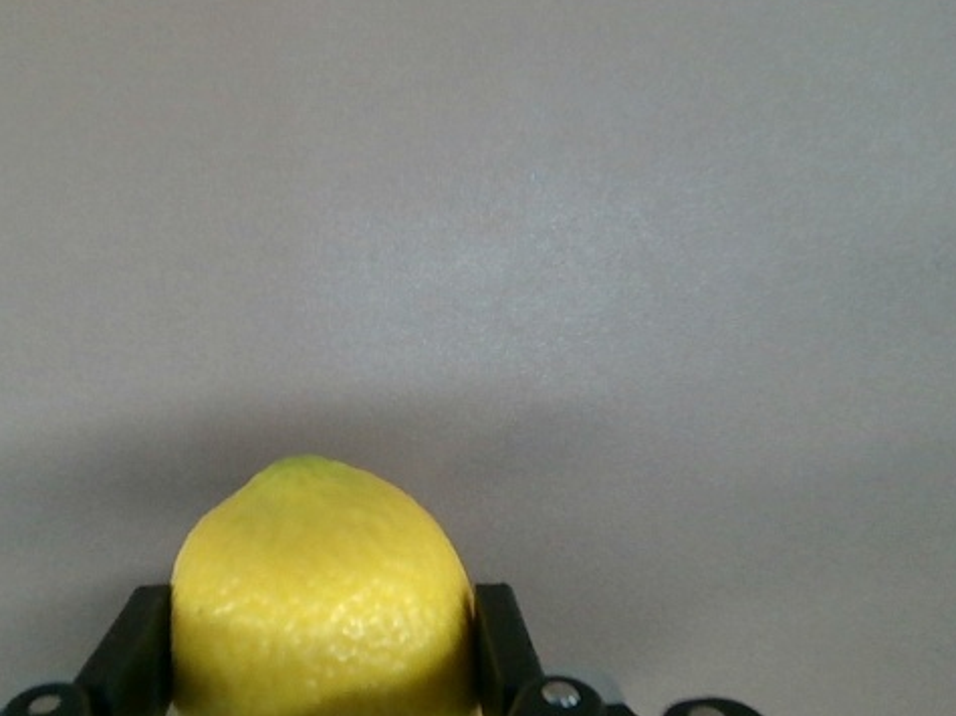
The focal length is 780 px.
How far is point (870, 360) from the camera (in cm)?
23.7
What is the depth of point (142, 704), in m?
0.132
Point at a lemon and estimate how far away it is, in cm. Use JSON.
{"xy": [323, 660], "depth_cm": 12.7}
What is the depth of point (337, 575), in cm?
13.3
